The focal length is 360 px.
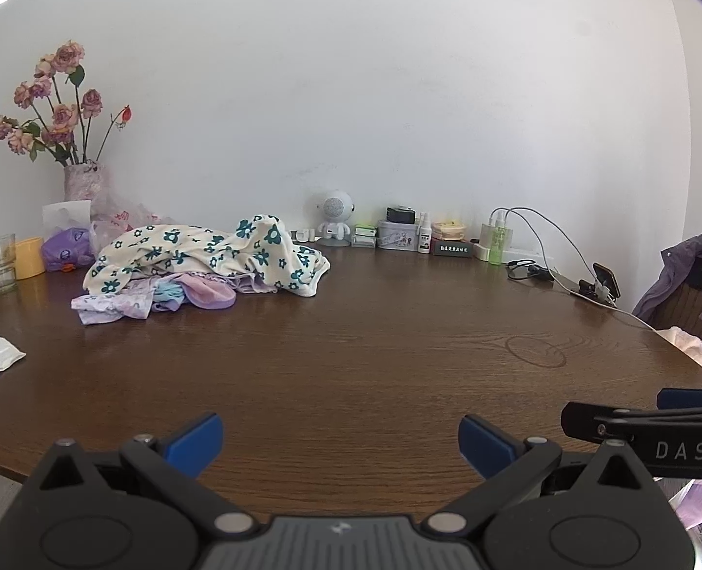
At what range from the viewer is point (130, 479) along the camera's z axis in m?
0.071

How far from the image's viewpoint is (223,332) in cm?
37.1

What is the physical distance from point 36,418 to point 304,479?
0.752 ft

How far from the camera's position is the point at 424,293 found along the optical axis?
21.42 inches

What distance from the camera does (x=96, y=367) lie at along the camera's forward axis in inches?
11.08

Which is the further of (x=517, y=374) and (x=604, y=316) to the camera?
(x=604, y=316)

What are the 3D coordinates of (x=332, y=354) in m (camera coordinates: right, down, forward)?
(-0.018, 0.066, 0.342)

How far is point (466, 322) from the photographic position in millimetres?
444

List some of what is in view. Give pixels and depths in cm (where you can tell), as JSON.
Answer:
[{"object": "brown wooden table", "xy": [391, 330], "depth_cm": 40.7}, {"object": "yellow cup", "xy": [30, 256]}]

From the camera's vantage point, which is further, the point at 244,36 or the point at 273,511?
the point at 244,36

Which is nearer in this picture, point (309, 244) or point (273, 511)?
point (273, 511)

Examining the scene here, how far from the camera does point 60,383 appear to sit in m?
0.246

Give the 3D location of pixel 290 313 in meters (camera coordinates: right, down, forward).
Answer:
(-0.074, 0.034, 0.436)

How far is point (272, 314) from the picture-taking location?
0.428 m

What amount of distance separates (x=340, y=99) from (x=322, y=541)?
3.018 feet

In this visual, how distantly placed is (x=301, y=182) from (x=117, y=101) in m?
0.592

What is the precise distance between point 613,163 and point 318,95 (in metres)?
0.890

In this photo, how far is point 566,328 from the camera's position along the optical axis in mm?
451
